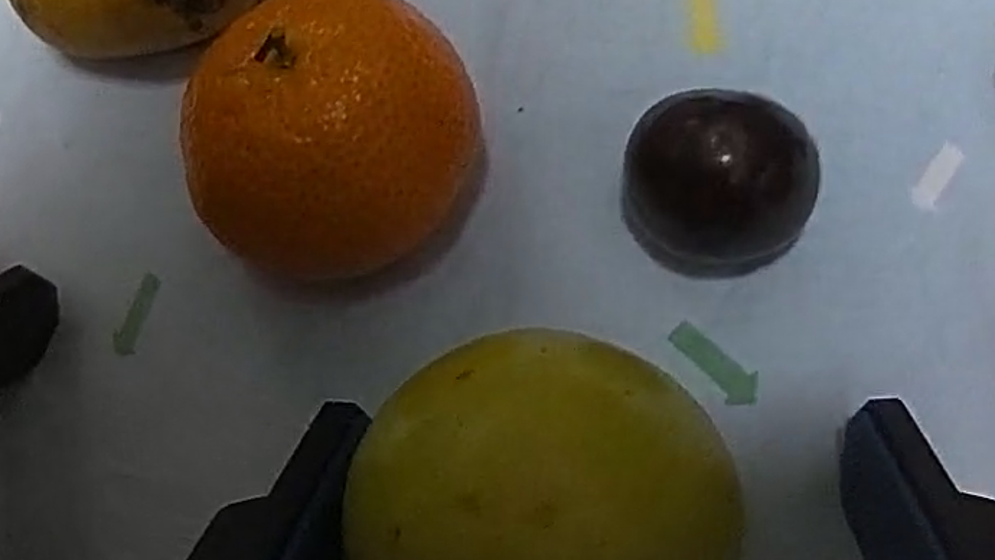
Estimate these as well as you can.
(1) To make the green fruit located at column 544, row 500 bump the dark plum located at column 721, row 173 by a sideways shove, should the shove go leftward or rightward, as the camera sees it?
Solution: rightward
(2) Placing a thin print of this photo face up on a lightbox and looking down, which side would the dark plum appear on: right or left?
Solution: right
(3) If you crop this photo a little at a time from the bottom edge, which of the green fruit located at column 544, row 500 or the dark plum gets cut off first?
Solution: the green fruit
(4) If y coordinates were measured upward from the bottom edge of the photo, which of the green fruit located at column 544, row 500 or the dark plum would have the larger y?
Solution: the dark plum
